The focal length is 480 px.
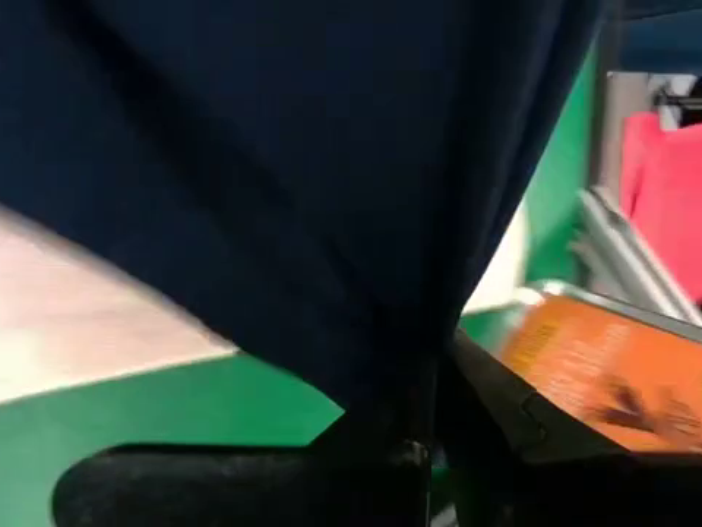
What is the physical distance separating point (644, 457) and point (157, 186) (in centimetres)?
10.9

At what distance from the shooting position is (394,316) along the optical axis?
129 mm

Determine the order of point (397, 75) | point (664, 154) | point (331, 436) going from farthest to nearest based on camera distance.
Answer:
1. point (664, 154)
2. point (397, 75)
3. point (331, 436)

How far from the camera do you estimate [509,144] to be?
12.4 centimetres

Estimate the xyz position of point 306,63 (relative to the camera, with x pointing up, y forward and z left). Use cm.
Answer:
(5.1, 12.2, 1.1)

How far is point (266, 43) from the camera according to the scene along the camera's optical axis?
11.7 centimetres

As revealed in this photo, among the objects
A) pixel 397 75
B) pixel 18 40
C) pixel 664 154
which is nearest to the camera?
pixel 18 40

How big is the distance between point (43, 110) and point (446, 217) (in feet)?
0.315

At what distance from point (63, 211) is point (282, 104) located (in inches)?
2.21

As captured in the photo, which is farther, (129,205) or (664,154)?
(664,154)

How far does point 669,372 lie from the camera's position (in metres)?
0.145

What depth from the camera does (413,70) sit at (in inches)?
4.99

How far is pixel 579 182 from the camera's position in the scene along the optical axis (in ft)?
0.676

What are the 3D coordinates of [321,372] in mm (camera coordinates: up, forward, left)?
(-31, 135, 8)

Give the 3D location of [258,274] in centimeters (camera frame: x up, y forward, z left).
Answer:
(-0.3, 12.7, 2.4)

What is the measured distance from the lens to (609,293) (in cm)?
21.2

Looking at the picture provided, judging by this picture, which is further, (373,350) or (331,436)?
(373,350)

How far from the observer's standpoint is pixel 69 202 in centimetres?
10.5

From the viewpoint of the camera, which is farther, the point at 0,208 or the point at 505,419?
the point at 0,208

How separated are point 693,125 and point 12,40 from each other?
214.1 centimetres

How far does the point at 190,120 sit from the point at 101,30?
24mm

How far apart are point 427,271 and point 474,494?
67 millimetres

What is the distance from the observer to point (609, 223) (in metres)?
0.207
